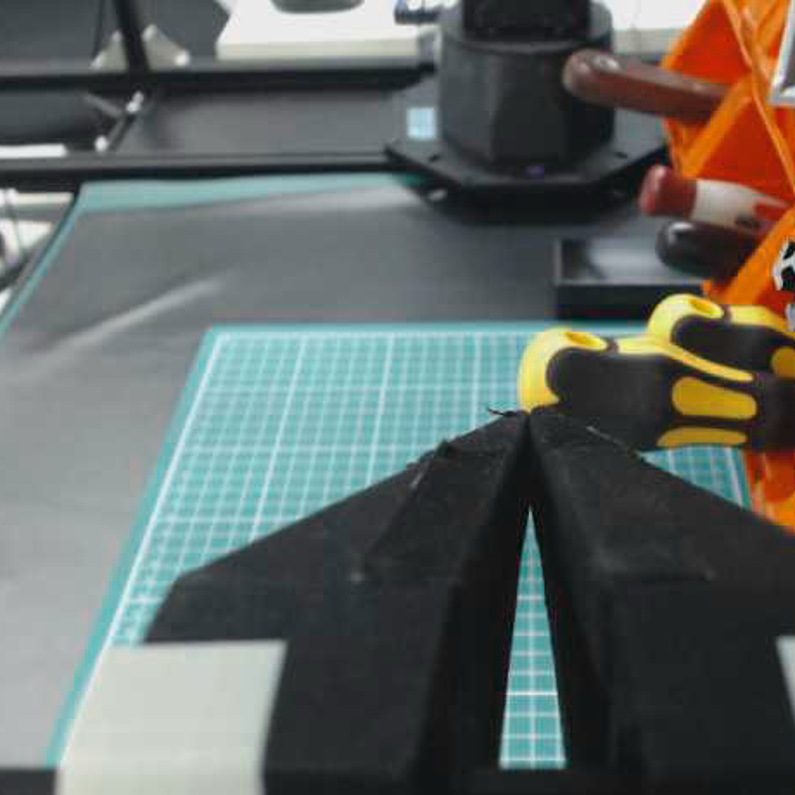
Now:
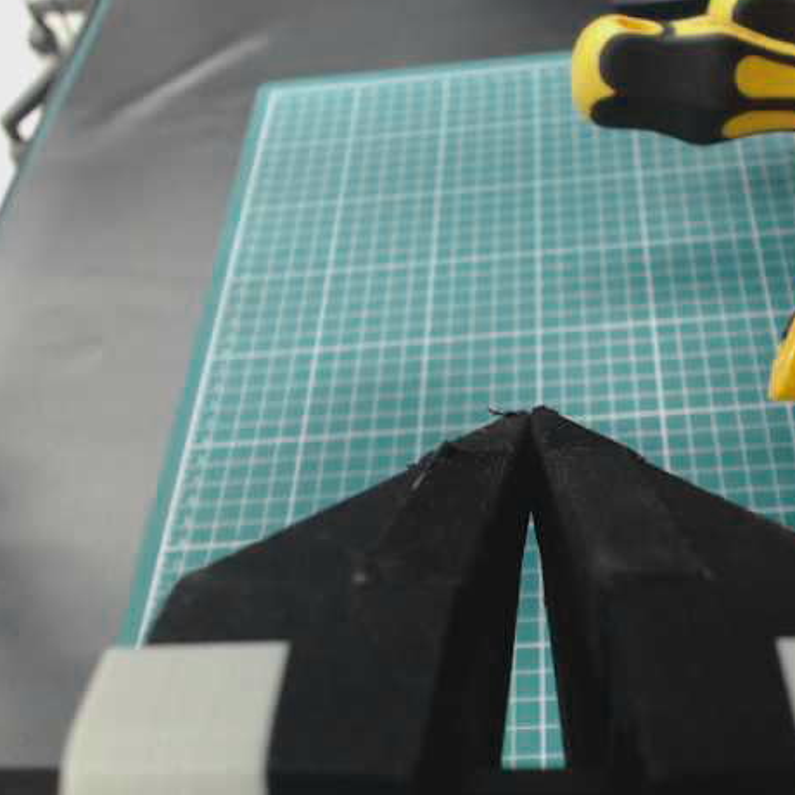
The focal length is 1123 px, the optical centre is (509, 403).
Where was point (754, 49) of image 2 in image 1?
[690, 371]
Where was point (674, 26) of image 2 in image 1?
[618, 344]
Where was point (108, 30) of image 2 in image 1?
[60, 263]
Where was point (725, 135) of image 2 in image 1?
[659, 445]
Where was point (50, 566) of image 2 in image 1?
out of view
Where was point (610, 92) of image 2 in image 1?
[555, 399]
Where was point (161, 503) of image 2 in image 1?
[54, 755]
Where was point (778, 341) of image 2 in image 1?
hidden
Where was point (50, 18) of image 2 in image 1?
[2, 223]
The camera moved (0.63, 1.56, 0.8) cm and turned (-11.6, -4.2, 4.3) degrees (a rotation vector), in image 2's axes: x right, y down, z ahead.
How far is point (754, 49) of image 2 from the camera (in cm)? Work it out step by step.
Same point in image 1: (690, 371)
Lens distortion: small
With the camera's turn undone = (690, 371) rotated by (11.6, 4.2, -4.3) degrees = (770, 119)
Shift in y = 119 - 49 = 70 px
Pixels from centre = 119 - 403 = -284 px
Depth = (focal length * move down - pixels from centre * move ahead) / shift = (1123 * 1.56 - (-284) * 0.8) / 70 = (1751.88 - (-227.2)) / 70 = 1979.08 / 70 = 28.3 cm
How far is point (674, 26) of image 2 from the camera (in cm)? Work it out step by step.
Same point in image 1: (618, 344)
Lens distortion: small
With the camera's turn undone = (618, 344) rotated by (11.6, 4.2, -4.3) degrees = (693, 97)
Shift in y = 97 - 26 = 71 px
Pixels from centre = 97 - 403 = -306 px
Depth = (focal length * move down - pixels from centre * move ahead) / shift = (1123 * 1.56 - (-306) * 0.8) / 71 = (1751.88 - (-244.8)) / 71 = 1996.68 / 71 = 28.1 cm
